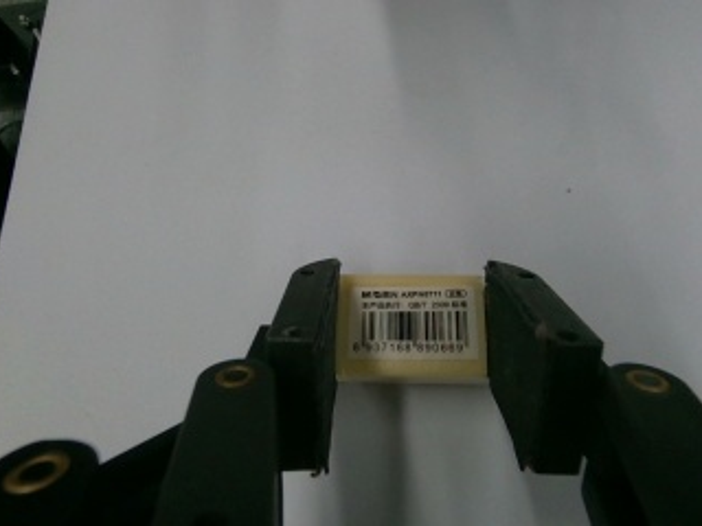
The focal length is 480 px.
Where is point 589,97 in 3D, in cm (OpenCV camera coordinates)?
(7.1, -4.9, 13.9)

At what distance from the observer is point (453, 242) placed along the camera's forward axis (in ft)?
0.414

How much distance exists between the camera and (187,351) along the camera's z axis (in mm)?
122

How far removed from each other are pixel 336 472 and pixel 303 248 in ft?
0.186

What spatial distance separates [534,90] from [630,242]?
54 mm

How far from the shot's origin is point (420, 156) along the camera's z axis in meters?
0.137

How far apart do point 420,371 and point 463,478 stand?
3.7 centimetres

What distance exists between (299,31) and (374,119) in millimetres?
45

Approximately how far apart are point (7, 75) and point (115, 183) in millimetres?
1247

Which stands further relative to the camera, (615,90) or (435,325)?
(615,90)

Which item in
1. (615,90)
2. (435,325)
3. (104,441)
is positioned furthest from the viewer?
(615,90)

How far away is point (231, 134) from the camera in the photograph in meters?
0.146

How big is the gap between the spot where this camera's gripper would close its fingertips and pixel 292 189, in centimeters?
4.7

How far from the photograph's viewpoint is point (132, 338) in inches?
4.92

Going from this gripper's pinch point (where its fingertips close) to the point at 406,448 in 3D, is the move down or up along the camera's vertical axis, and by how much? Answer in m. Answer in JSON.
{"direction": "down", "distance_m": 0.036}

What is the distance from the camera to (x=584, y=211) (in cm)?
12.6

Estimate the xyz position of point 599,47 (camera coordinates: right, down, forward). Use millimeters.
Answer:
(78, -68, 146)

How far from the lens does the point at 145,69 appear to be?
0.159 meters

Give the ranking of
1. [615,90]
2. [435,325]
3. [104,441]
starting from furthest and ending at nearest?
[615,90] > [104,441] > [435,325]

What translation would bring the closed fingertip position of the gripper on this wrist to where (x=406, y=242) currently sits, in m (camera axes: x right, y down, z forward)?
(0.003, -0.012, 0.015)

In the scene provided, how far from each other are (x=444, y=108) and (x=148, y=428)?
0.119m

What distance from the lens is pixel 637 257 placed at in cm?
12.0

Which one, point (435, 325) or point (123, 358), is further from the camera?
point (123, 358)

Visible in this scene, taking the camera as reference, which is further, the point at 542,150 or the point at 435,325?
the point at 542,150

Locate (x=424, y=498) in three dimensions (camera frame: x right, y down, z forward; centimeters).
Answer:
(1.6, 5.2, 10.5)

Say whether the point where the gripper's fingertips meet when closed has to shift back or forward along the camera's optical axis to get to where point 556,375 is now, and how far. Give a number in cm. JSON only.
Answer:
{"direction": "back", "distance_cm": 4.9}

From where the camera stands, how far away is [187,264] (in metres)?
0.131
